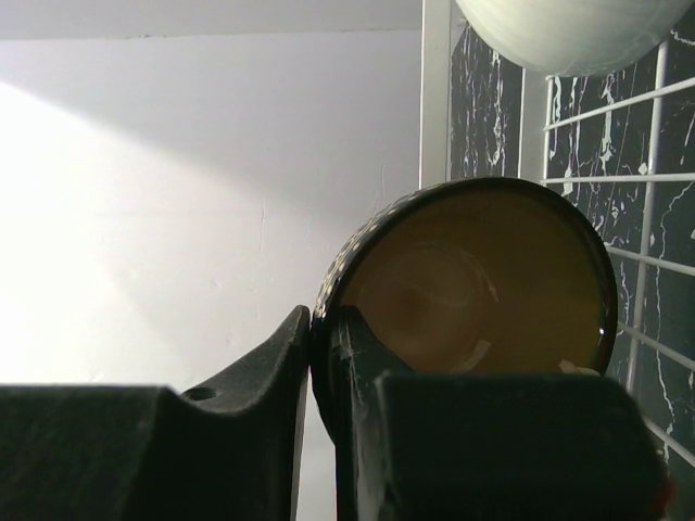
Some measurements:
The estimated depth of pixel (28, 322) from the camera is 32in.
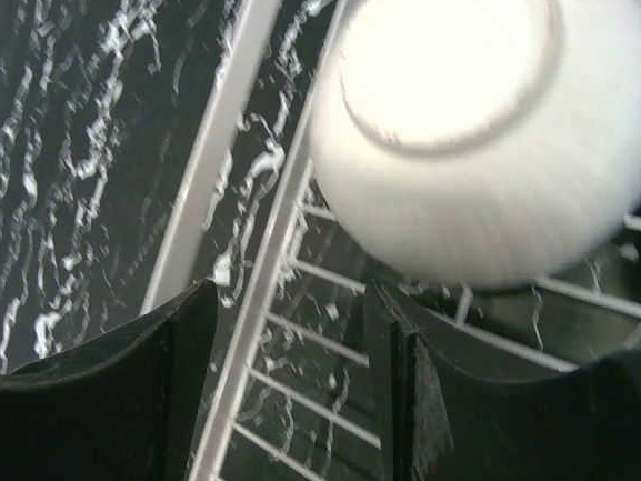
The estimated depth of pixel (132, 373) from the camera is 3in.
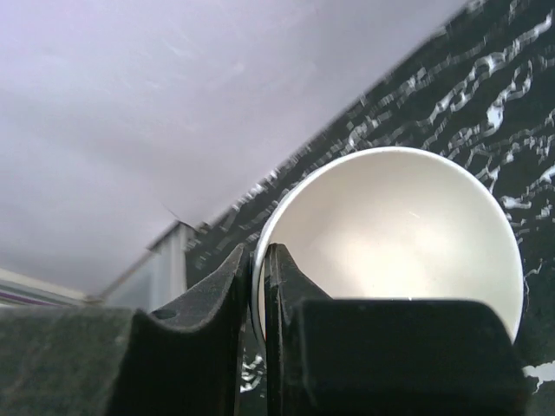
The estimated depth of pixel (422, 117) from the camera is 16in.
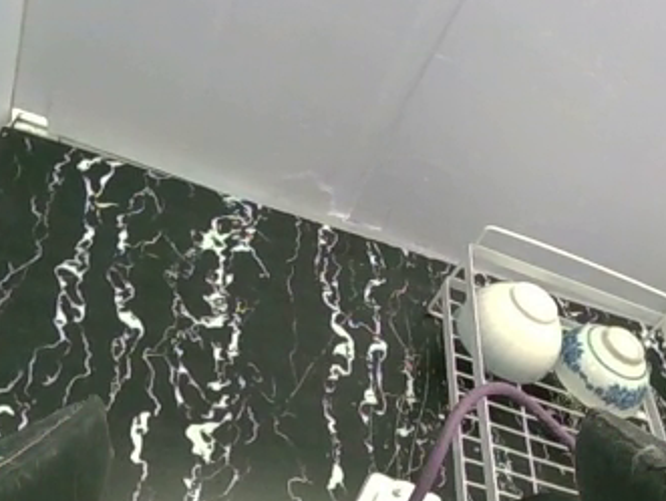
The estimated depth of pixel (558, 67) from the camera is 34in.
